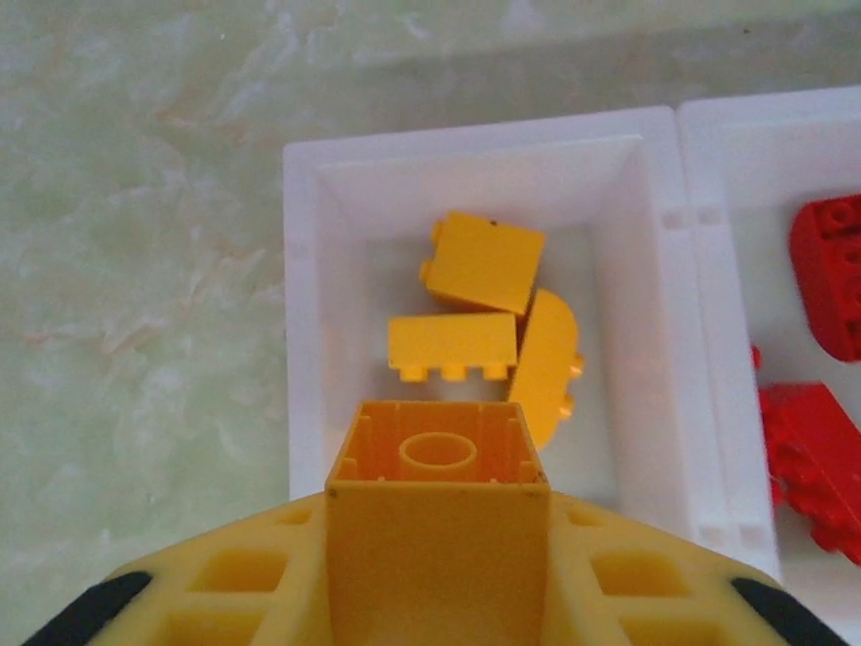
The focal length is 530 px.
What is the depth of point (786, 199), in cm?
21.1
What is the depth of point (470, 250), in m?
0.202
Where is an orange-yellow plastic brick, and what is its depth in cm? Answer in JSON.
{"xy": [439, 532], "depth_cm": 7.1}
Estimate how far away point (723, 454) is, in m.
0.143
